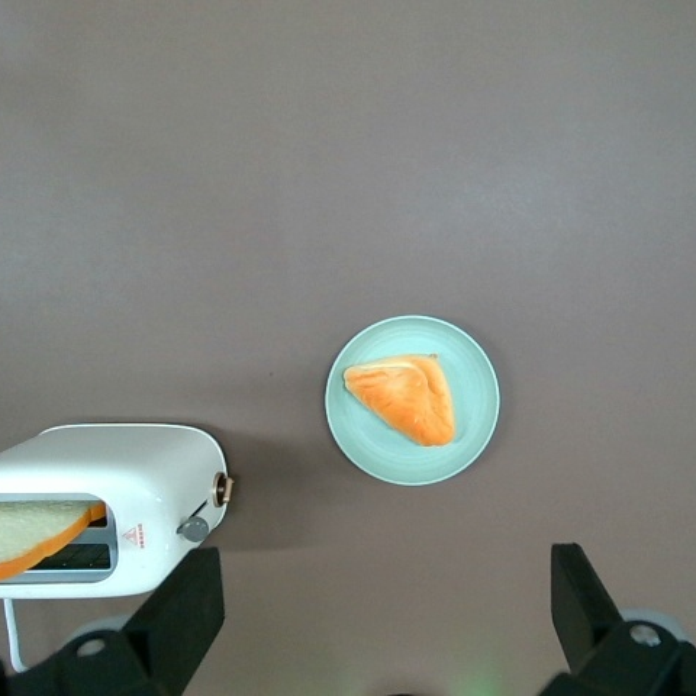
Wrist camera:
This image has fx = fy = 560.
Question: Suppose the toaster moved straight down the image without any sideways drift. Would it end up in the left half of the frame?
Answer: yes

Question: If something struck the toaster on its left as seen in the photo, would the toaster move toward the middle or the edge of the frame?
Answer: the middle

